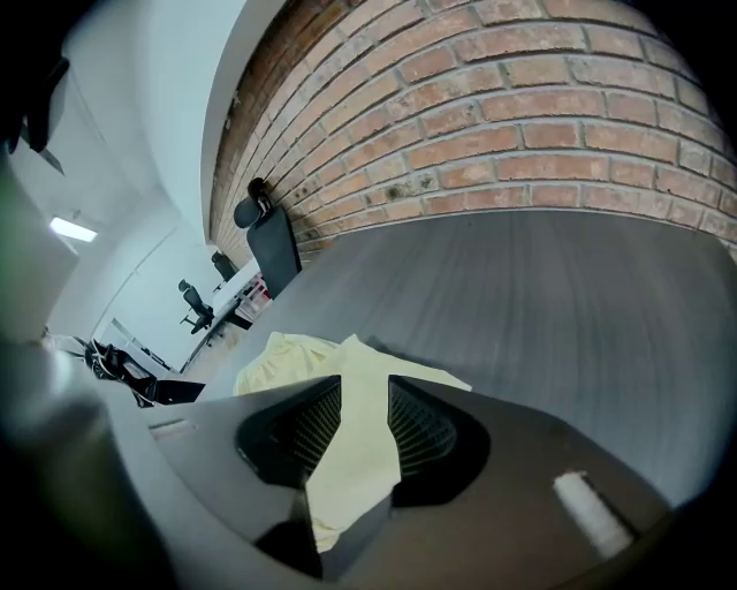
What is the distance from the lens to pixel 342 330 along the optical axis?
0.914ft

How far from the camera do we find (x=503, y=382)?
0.126 meters

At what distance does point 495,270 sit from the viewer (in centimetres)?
21.8

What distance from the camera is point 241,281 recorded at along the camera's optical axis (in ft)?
3.524

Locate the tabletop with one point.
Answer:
(553, 301)

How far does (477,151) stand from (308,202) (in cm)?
57.9

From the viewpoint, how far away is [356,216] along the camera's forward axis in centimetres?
54.9

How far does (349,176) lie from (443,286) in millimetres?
415

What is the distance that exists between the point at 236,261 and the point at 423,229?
9.768 ft

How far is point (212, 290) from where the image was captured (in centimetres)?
285.7

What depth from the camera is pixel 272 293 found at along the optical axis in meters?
0.937

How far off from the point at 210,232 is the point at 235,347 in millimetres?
2990

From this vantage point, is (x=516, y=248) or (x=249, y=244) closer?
(x=516, y=248)

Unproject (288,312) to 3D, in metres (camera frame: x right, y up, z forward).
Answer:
(-0.195, -0.055, 0.405)

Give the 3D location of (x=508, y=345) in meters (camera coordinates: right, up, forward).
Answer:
(0.147, -0.057, 0.147)

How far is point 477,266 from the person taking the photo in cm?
23.9

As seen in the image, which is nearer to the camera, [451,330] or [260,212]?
[451,330]

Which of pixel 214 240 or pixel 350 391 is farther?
pixel 214 240
